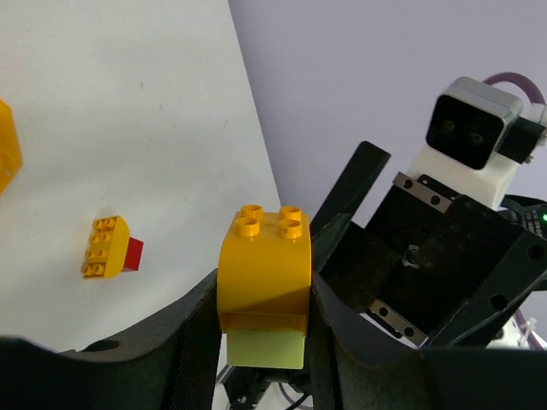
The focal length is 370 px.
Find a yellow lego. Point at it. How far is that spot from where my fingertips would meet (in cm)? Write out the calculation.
Where the fingertips would meet: at (264, 275), depth: about 14.9 cm
Yellow lego: at (264, 271), depth: about 12.6 cm
Forward = object depth - fingertip depth = 12.6 - 14.9 = -2.3 cm
Right of the fingertips: about 0.1 cm
Down from the fingertips: about -0.4 cm
Total distance = sqrt(forward^2 + right^2 + down^2) = sqrt((-2.3)^2 + 0.1^2 + (-0.4)^2) = 2.3 cm
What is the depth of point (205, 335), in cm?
10.6
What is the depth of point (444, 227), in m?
0.22
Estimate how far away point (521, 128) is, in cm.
20.6
